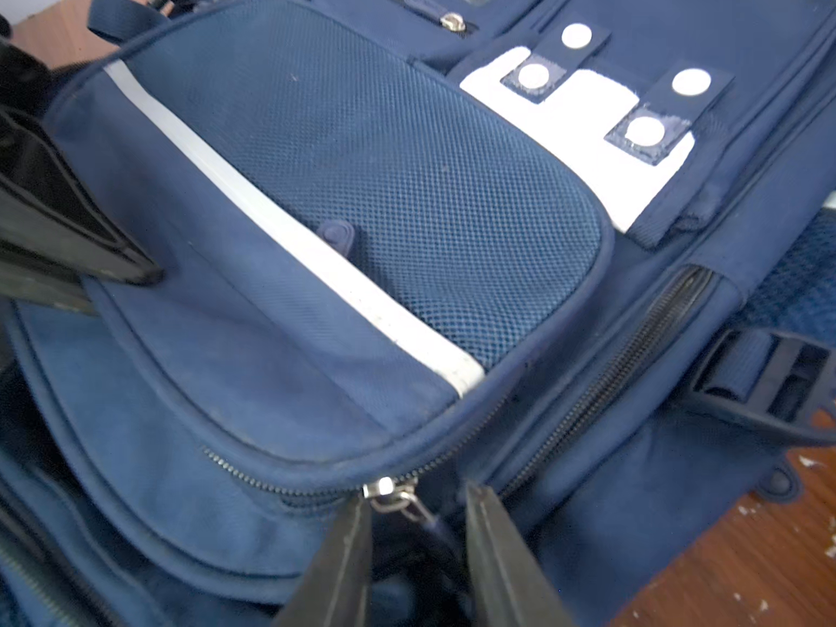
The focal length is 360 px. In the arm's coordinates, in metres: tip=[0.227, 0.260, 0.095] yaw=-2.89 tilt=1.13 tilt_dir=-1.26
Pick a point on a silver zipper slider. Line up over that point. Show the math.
Silver zipper slider: pixel (384, 489)
Where the gripper would land: (393, 506)
Offset right in the image ≈ -0.002 m
Offset up in the image ≈ 0.004 m
Image right, in the arm's axes = (cos(yaw), sin(yaw)) = (cos(-2.89), sin(-2.89)) = (-0.969, -0.249)
Image up, in the arm's axes = (-sin(yaw), cos(yaw)) = (0.249, -0.969)
Move = offset right × image right + offset up × image up = -0.002 × (-0.969, -0.249) + 0.004 × (0.249, -0.969) = (0.003, -0.003) m
Target = tip + move = (0.227, 0.260) + (0.003, -0.003) = (0.230, 0.257) m
Length of the move = √(0.003² + (-0.003)²) = 0.004 m
Lined up already (within 0.02 m)? 0.004 < 0.02, so yes
